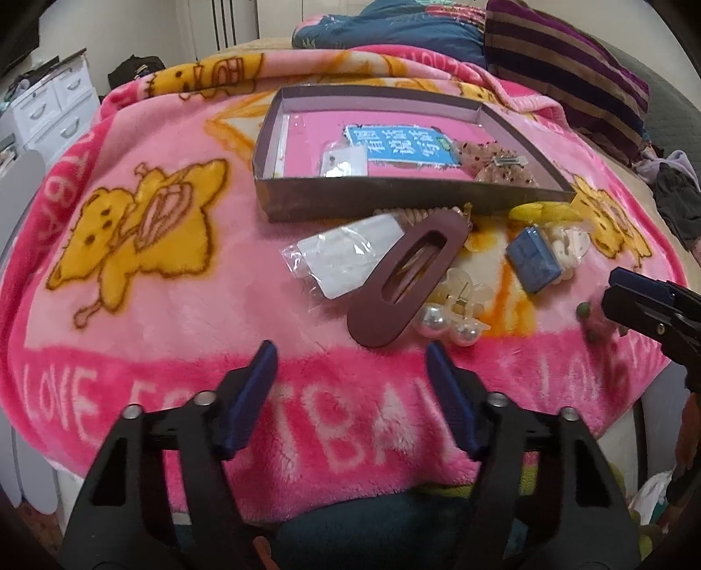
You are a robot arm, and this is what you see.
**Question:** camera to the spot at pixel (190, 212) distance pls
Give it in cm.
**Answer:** I'd say 19.3cm.

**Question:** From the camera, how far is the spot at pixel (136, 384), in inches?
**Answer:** The depth is 4.7in.

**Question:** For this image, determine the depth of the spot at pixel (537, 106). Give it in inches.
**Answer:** Estimated at 16.3in.

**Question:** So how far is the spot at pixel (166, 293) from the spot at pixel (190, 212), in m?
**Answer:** The distance is about 0.080m.

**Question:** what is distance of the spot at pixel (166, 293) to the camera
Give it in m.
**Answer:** About 0.148m from the camera.

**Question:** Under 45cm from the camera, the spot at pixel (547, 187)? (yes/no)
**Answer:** yes

